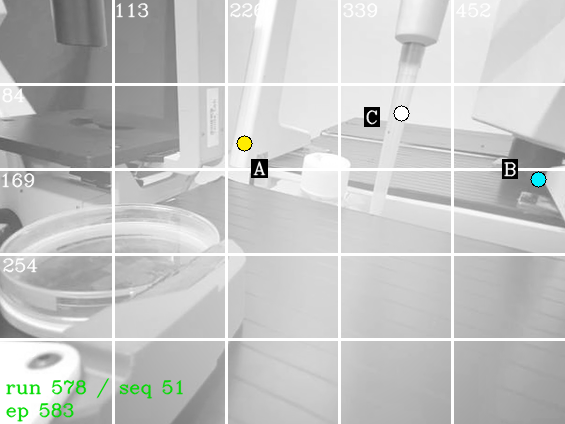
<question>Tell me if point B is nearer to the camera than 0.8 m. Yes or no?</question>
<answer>Yes</answer>
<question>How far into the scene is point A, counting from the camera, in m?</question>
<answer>0.401</answer>
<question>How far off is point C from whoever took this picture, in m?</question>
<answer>0.330</answer>
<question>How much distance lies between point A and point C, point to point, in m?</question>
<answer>0.149</answer>
